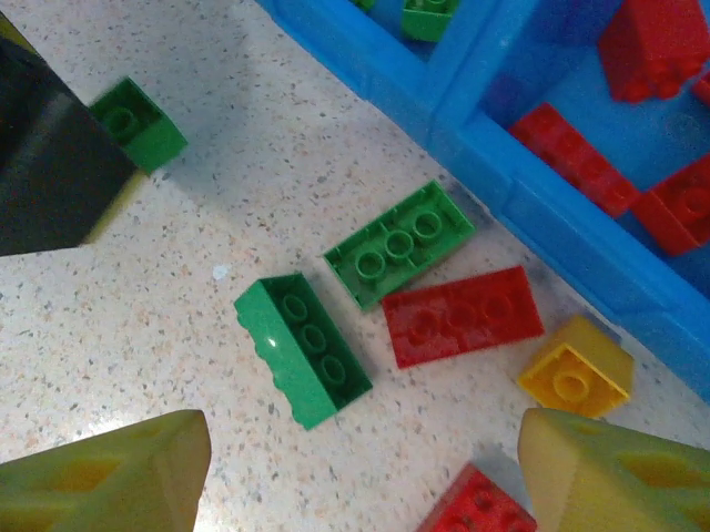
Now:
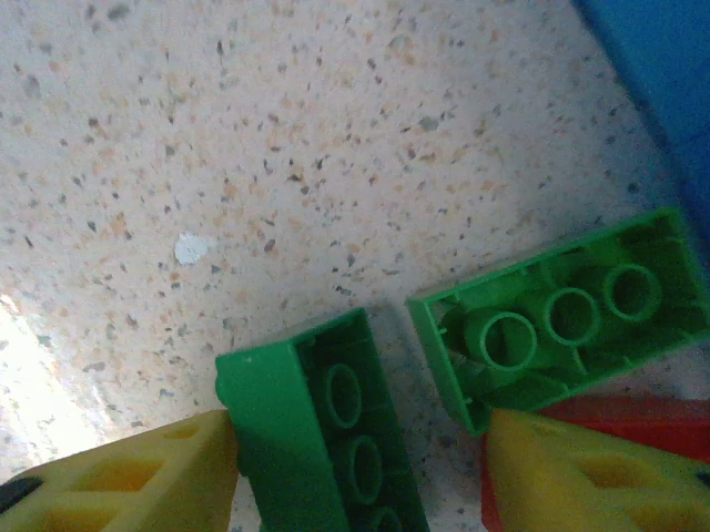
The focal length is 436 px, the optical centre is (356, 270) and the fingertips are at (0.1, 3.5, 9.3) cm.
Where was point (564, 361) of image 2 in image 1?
[402, 264]
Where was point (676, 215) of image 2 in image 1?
[434, 181]
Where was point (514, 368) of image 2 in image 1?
[373, 274]
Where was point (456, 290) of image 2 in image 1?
[336, 246]
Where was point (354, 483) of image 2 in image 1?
[308, 342]
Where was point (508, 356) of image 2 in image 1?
[371, 270]
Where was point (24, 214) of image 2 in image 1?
[142, 276]
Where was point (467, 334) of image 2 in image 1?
[351, 268]
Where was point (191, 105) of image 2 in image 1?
[206, 206]
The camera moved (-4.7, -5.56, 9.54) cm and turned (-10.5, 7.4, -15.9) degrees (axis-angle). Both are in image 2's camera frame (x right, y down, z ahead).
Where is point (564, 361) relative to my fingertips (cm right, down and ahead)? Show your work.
Same point in image 1: (402, 264)
Lens distortion: small
Corrected for the turn = (402, 264) rotated by (10.5, -7.4, 15.9) degrees = (357, 189)
Parallax in x = 357 - 564 = -207 px
Pixels from centre = 357 - 356 = 1 px
Depth = (focal length × move right - pixels from centre × move ahead) / parallax = (436 × (-4.7) - 1 × 9.54) / (-207) = (-2049.2 - 9.54) / (-207) = -2058.74 / (-207) = 9.9 cm
Right of the camera = (x - centre x) × depth / focal length = (564 - 356) × 9.9 / 436 = 4.7 cm
Down from the camera = (y - centre y) × depth / focal length = (361 - 270) × 9.9 / 436 = 2.1 cm
Offset = (right, down, depth) - fingertips = (4.7, 2.1, 9.9) - (0.1, 3.5, 9.3) = (4.6, -1.4, 0.6) cm
Would closing now pinch that exact spot? maybe
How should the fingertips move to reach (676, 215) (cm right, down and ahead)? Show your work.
Same point in image 1: (434, 181)
Lens distortion: small
Corrected for the turn = (434, 181) rotated by (10.5, -7.4, 15.9) degrees = (413, 115)
Parallax in x = 413 - 676 = -263 px
Pixels from centre = 413 - 356 = 57 px
Depth = (focal length × move right - pixels from centre × move ahead) / parallax = (436 × (-4.7) - 57 × 9.54) / (-263) = (-2049.2 - 543.78) / (-263) = -2592.98 / (-263) = 9.9 cm
Right of the camera = (x - centre x) × depth / focal length = (676 - 356) × 9.9 / 436 = 7.3 cm
Down from the camera = (y - centre y) × depth / focal length = (215 - 270) × 9.9 / 436 = -1.2 cm
Offset = (right, down, depth) - fingertips = (7.3, -1.2, 9.9) - (0.1, 3.5, 9.3) = (7.2, -4.7, 0.6) cm
Would closing now pinch that exact spot? no
